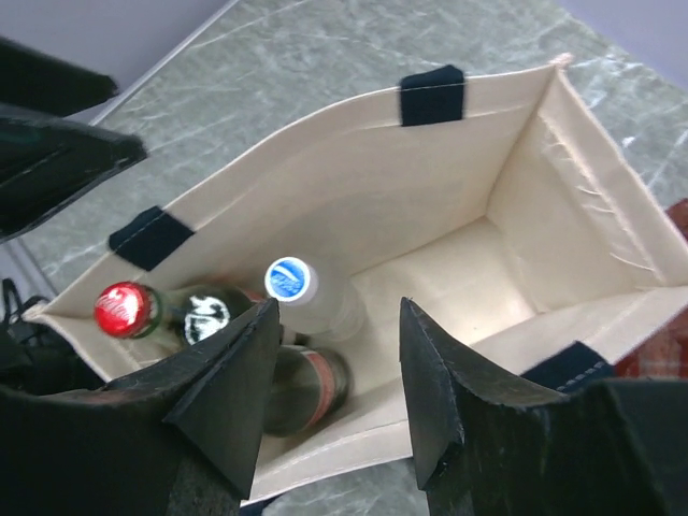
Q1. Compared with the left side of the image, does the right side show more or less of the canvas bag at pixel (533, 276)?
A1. more

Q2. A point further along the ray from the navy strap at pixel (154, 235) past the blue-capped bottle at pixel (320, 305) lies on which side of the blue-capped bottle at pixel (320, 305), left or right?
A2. right

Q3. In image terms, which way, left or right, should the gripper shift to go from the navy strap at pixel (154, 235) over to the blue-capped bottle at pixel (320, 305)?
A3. right

